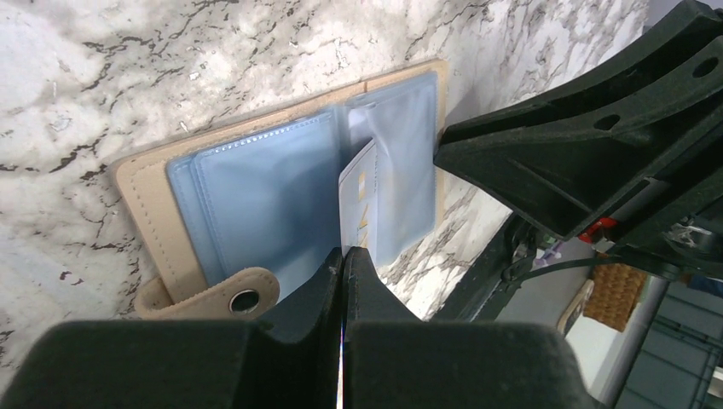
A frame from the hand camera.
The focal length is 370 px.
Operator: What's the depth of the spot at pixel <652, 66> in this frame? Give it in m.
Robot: Approximately 0.159 m.
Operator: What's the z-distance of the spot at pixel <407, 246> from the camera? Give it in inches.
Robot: Approximately 8.8 in.
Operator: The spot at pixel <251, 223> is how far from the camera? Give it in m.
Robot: Approximately 0.142 m.
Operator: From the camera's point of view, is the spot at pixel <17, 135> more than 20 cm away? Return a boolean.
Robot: False
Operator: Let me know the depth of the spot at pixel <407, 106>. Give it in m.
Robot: Approximately 0.176 m.
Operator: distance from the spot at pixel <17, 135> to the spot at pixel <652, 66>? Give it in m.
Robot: Approximately 0.225 m.
